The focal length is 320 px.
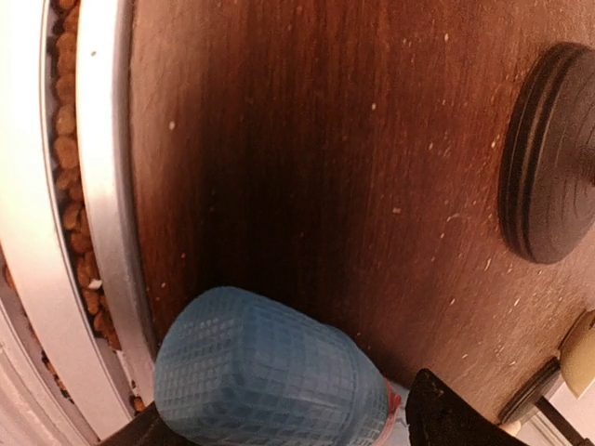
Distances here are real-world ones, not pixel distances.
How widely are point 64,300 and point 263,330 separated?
61 millimetres

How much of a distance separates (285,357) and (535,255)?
0.391ft

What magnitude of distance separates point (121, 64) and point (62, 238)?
46 millimetres

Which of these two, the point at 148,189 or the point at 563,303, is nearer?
the point at 148,189

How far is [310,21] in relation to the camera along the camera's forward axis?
0.209ft

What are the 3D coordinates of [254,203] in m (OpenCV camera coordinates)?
(-0.012, -0.004, 0.079)

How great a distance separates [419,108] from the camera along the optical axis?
0.082 meters

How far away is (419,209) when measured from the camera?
0.097 m

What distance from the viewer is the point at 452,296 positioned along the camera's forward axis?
12.5cm

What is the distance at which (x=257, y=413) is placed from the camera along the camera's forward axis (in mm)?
57

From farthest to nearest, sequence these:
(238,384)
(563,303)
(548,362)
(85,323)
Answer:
1. (548,362)
2. (563,303)
3. (85,323)
4. (238,384)

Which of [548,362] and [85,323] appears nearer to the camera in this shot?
[85,323]

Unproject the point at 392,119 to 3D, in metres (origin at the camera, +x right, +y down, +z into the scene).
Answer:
(0.025, -0.028, 0.081)

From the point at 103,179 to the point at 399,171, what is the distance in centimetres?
7.9

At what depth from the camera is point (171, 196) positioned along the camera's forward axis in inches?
2.79

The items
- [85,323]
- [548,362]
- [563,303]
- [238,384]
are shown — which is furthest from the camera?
[548,362]

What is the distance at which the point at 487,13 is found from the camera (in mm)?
75

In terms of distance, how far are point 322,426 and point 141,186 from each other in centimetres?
7.1

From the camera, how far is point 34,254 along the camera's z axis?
6.3 centimetres

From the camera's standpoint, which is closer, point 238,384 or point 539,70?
point 238,384

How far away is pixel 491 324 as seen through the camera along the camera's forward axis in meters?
0.154

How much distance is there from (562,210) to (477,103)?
6.7 cm

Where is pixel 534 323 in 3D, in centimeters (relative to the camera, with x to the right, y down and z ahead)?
(17.7, 7.9, 18.7)
